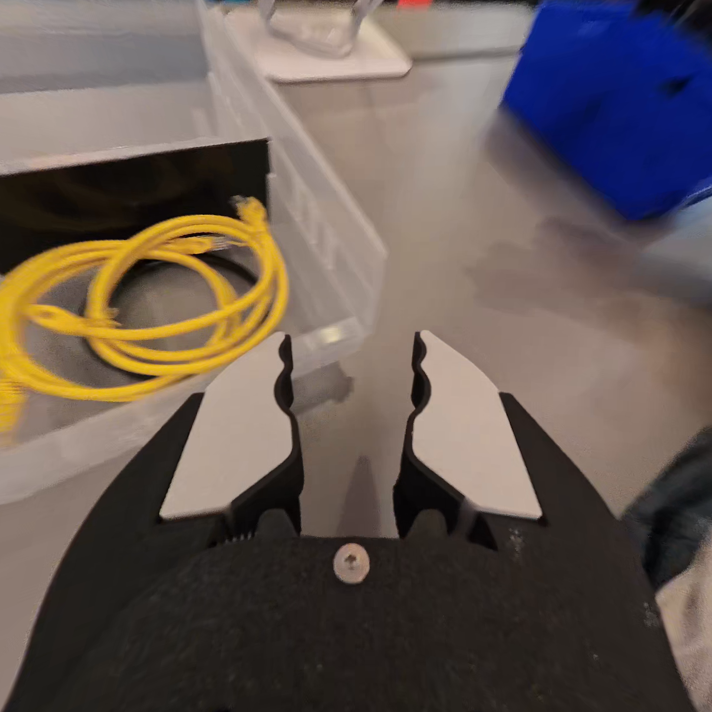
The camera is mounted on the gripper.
**Can you see whether the black divider at 131,196 or the grey table at 443,239 is farther from the camera?
A: the grey table B: the black divider**
A

**Can you see whether point 590,657 or point 121,55 is farther from the camera?
A: point 121,55 B: point 590,657**
A

**Can you see whether point 128,71 or point 56,397 is farther from the camera?
A: point 128,71 B: point 56,397**
A

**Can you see whether point 202,570 or point 338,92 is farther from the camera?
A: point 202,570 B: point 338,92**
B

**Say how far the grey table at 443,239 is from point 121,55.
A: 535 millimetres B: 342 millimetres C: 837 millimetres**
B

